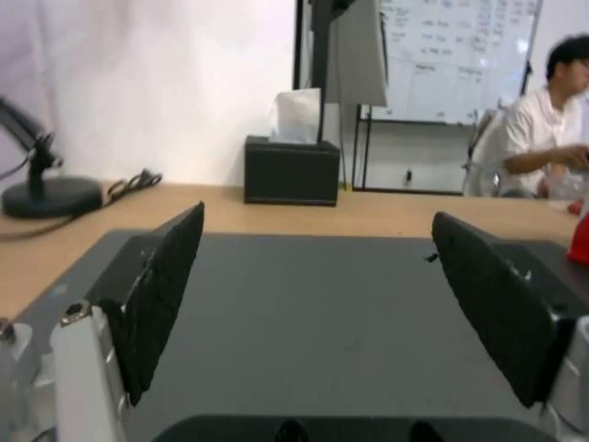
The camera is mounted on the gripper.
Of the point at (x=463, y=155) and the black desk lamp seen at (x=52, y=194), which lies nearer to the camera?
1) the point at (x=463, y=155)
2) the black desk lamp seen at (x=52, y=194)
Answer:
2
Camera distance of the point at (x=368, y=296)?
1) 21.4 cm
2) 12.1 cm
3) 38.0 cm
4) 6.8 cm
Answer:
3
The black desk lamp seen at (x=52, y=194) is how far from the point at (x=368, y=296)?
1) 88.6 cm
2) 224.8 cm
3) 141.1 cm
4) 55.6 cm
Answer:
4
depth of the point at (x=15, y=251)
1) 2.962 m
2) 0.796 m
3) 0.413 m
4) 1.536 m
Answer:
3
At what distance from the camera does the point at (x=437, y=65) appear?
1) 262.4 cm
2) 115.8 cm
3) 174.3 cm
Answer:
1
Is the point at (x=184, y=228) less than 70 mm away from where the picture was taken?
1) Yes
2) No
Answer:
2
